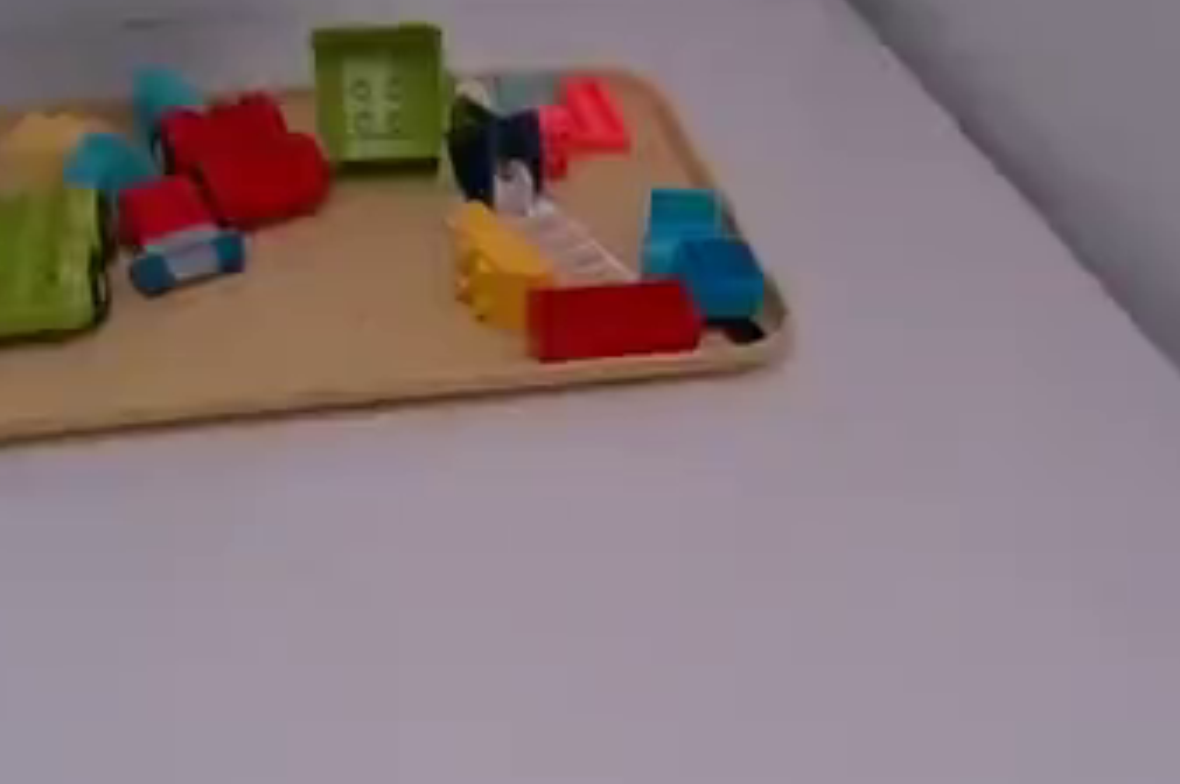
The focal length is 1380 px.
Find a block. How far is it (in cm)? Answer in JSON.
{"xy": [646, 316], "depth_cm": 54.7}
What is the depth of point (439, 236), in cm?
62.6
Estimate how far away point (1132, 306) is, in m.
0.626
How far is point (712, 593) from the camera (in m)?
0.456
